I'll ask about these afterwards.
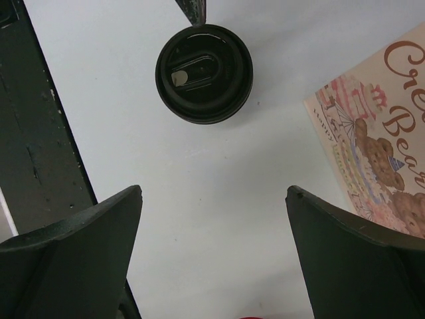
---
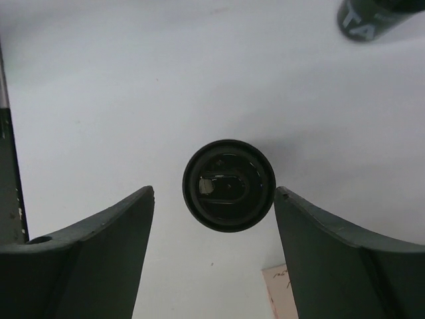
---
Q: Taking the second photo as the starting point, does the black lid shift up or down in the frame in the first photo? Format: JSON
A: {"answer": "up"}
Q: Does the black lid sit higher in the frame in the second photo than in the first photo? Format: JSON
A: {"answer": "no"}
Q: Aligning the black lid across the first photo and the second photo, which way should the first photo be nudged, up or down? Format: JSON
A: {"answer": "down"}
